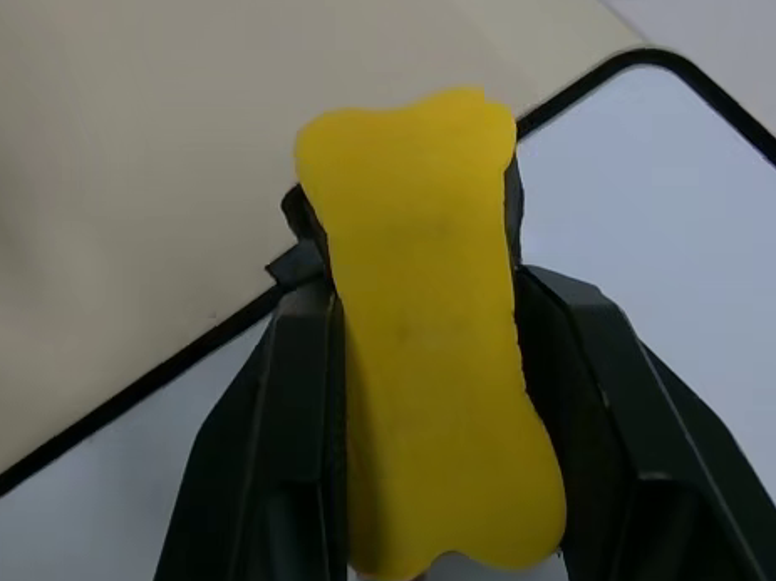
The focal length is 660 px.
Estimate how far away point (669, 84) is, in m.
0.140
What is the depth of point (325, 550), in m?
0.064
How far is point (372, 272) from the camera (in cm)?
8.5
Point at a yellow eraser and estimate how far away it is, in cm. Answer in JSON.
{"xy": [428, 322], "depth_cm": 8.2}
